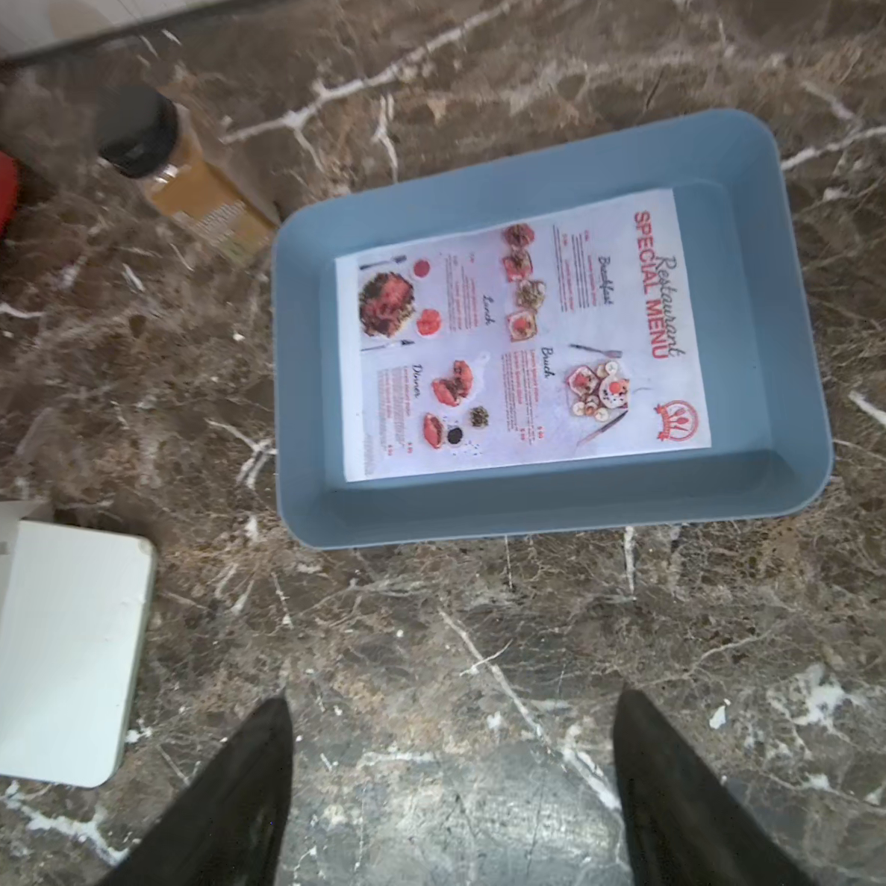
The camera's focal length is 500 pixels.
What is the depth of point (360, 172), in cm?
33.7
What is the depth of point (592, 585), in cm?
27.2
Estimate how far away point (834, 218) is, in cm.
26.6
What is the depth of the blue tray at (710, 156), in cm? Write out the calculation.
Physical size ≈ 27.3 cm
Edges: (275, 347), (806, 308)
Apparent size = √((806 - 275)² + (347 - 308)²) = 532 px
Depth = focal length × physical size / apparent size = 500 × 27.3 / 532 = 25.7 cm
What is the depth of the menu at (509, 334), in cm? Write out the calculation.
Physical size ≈ 20.8 cm
Edges: (340, 351), (693, 317)
Apparent size = √((693 - 340)² + (351 - 317)²) = 355 px
Depth = focal length × physical size / apparent size = 500 × 20.8 / 355 = 29.3 cm
